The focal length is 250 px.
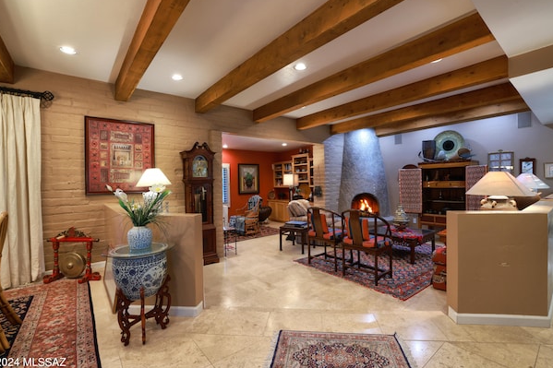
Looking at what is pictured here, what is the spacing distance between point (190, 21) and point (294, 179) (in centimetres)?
573

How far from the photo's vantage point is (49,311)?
2573 mm

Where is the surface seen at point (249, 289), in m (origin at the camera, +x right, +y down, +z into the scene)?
(-0.33, 1.32, 3.18)

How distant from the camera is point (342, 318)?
7.79 ft

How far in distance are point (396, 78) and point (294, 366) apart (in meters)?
3.89

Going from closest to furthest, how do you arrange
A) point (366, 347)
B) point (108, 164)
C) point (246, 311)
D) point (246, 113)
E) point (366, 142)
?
point (366, 347)
point (246, 311)
point (108, 164)
point (246, 113)
point (366, 142)

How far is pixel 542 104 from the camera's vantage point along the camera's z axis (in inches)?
144

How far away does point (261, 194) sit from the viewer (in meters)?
9.19

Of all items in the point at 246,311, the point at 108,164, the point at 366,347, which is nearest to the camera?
the point at 366,347

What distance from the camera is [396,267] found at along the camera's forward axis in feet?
12.6

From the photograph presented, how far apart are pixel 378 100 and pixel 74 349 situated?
5040 mm

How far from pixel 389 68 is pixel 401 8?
0.88 meters

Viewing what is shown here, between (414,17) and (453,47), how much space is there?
555 mm

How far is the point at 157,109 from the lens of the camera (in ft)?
13.9

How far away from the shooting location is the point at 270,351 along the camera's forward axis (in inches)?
75.7

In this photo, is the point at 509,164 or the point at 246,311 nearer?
the point at 246,311

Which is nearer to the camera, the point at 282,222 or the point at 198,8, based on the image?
the point at 198,8

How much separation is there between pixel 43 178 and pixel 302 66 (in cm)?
371

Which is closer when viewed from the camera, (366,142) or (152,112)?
(152,112)

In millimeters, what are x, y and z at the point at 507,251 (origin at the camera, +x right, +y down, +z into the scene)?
(2017, 587, 2162)

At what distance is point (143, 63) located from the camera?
2.68 metres

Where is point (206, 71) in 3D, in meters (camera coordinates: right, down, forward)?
(-0.94, -1.51, 3.41)

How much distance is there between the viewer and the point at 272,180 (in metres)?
9.54
